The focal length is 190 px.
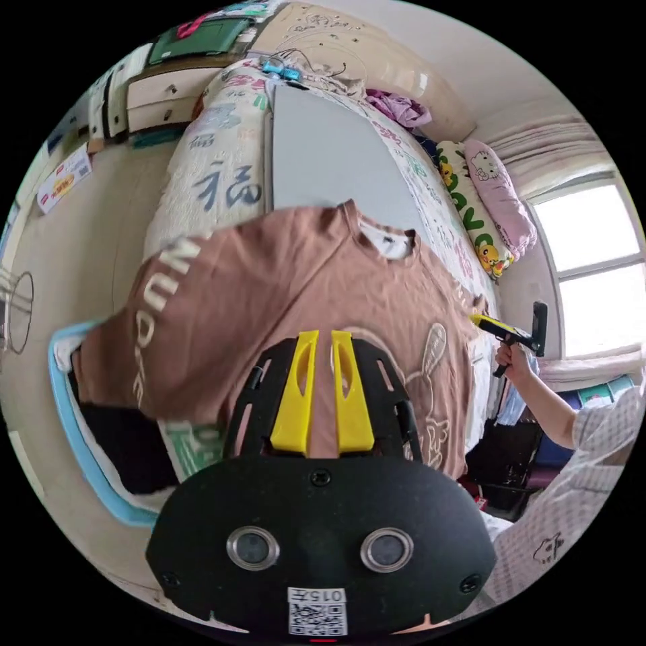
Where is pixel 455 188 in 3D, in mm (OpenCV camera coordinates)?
(679, -739, 686)

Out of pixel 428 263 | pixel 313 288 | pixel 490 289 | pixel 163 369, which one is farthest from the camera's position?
pixel 490 289

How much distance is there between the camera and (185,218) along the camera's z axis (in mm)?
162

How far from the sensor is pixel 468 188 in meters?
0.65

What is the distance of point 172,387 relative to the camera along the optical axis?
137 mm

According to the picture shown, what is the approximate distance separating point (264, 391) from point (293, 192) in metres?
0.26

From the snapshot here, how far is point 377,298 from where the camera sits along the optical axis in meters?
0.26

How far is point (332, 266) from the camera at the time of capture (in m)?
0.22

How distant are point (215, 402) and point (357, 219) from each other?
0.931 ft

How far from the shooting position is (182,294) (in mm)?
152

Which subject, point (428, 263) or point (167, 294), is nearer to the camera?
point (167, 294)

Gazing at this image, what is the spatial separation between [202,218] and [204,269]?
0.244 feet

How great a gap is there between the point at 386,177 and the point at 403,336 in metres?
0.39

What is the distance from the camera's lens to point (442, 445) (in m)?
0.31

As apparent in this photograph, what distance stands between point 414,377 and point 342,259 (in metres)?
0.21

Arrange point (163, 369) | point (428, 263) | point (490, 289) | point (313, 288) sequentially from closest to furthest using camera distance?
point (163, 369), point (313, 288), point (428, 263), point (490, 289)

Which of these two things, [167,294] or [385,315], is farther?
[385,315]

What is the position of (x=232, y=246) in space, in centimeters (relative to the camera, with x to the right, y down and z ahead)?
(-10.2, -8.8, 17.7)

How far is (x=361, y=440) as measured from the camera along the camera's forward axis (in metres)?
0.06

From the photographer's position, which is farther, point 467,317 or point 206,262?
point 467,317

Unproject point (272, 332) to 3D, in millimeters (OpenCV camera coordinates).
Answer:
(-52, 4, 176)

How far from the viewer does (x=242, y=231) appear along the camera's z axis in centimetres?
18.4

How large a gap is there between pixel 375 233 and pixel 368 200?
8.5 cm
